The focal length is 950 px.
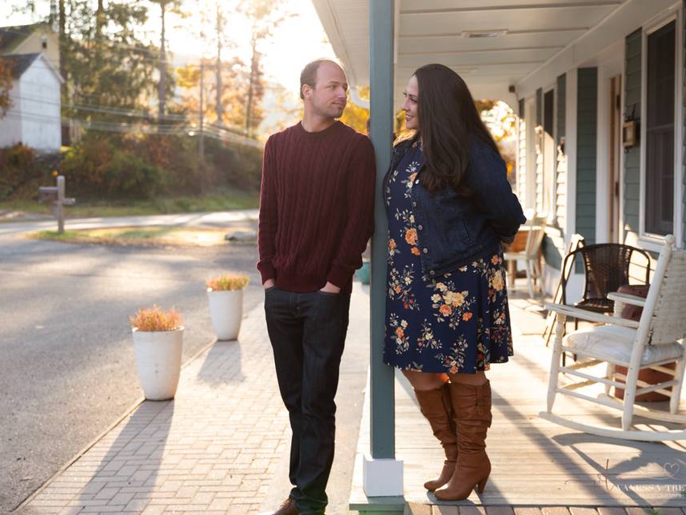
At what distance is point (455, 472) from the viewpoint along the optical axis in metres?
3.66

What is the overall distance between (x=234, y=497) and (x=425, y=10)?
3.80 m

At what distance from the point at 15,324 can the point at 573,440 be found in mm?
7421

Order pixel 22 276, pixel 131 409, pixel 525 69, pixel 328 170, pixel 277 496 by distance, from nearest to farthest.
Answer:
1. pixel 328 170
2. pixel 277 496
3. pixel 131 409
4. pixel 525 69
5. pixel 22 276

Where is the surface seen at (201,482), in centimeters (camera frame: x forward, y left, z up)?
(488, 73, -115)

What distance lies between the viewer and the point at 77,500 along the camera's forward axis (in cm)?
459

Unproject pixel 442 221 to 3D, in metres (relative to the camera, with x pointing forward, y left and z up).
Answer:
(3.42, -0.36, 0.13)

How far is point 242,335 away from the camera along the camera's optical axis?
9.60 metres

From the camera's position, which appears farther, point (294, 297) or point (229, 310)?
point (229, 310)

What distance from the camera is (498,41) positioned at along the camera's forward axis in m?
8.46

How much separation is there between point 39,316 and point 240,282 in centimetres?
290

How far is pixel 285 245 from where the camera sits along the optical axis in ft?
11.8

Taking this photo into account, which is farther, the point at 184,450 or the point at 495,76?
the point at 495,76

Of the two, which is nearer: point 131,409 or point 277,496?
point 277,496

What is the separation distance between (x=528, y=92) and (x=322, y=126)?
929 centimetres

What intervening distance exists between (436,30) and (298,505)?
499 cm

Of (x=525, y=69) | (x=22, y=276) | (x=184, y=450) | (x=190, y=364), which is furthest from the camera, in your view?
(x=22, y=276)

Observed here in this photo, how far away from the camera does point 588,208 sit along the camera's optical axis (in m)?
9.73

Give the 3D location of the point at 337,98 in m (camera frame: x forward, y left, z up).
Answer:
(3.47, 0.02, 0.58)

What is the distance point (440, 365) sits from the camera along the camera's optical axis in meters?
3.45

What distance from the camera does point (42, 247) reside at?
19972 millimetres

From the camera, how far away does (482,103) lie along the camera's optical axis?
1776cm

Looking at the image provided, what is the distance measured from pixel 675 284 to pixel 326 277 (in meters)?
1.97
